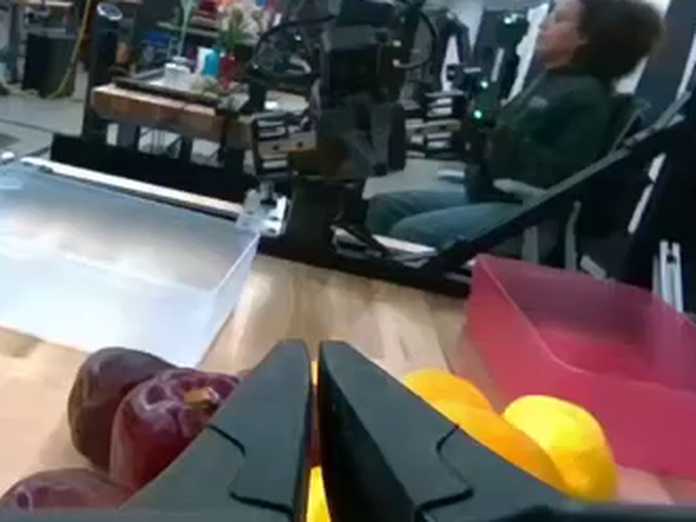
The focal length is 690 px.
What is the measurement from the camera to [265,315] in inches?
24.06

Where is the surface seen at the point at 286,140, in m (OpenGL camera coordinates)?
(-0.054, 0.102, -0.581)

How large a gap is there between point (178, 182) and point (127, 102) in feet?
0.918

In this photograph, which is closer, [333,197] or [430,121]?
[430,121]

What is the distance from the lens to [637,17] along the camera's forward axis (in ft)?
6.379

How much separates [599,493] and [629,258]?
434 mm

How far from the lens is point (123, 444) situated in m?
0.301

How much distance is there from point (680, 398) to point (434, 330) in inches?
9.31

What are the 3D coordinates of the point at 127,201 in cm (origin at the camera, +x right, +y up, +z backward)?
(-23.1, 6.2, -69.2)

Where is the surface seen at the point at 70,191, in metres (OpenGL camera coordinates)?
(-0.292, 0.074, -0.689)

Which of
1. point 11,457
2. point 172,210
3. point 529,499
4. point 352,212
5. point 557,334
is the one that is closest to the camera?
point 529,499

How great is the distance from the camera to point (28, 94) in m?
5.148

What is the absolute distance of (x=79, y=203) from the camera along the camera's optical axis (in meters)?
0.692

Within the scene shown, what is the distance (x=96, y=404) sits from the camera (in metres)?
0.341

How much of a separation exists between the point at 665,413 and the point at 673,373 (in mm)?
192

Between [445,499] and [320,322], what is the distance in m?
0.567

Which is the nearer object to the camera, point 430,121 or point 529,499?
point 529,499

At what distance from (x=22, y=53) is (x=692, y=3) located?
171.73 inches

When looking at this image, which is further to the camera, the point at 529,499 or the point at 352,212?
the point at 352,212

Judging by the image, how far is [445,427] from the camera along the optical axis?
0.077 metres

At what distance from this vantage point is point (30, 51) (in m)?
4.795

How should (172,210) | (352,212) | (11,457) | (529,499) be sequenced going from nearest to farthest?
1. (529,499)
2. (11,457)
3. (172,210)
4. (352,212)

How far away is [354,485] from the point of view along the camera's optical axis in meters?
0.082
